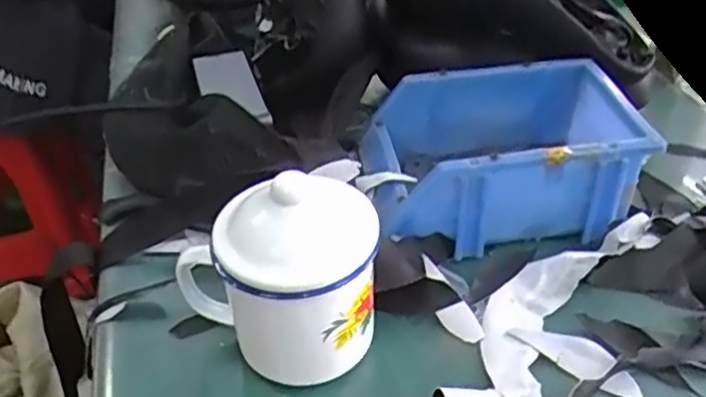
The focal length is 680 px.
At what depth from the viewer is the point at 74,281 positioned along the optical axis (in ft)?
1.522

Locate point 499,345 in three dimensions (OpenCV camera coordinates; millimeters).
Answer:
(85, 85, 393)

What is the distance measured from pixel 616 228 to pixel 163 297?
29.8 centimetres

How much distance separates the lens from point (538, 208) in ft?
1.480

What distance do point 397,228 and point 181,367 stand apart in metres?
0.156

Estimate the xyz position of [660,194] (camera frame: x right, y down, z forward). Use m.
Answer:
(0.230, -0.003, 0.505)

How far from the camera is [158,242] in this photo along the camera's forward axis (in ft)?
1.524

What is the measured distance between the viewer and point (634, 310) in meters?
0.412

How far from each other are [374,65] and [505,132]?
0.122 metres

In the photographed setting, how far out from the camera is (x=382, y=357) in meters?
0.393

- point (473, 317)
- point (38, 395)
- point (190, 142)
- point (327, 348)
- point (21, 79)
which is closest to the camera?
point (327, 348)

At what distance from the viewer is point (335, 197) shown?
0.344 metres

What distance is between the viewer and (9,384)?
31.93 inches

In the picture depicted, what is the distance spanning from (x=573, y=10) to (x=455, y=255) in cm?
23.3

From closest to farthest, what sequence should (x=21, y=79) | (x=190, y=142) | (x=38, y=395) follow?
1. (x=190, y=142)
2. (x=38, y=395)
3. (x=21, y=79)

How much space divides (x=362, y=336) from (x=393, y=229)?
0.085m

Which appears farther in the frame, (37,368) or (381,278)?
(37,368)

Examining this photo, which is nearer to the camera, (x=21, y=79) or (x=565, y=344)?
(x=565, y=344)

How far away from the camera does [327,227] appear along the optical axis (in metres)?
0.338

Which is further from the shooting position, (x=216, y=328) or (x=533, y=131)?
(x=533, y=131)

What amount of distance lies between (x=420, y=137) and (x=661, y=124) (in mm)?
281

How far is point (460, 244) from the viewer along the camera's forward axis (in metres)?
0.444

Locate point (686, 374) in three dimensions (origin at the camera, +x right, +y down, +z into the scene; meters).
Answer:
(0.183, 0.096, 0.371)
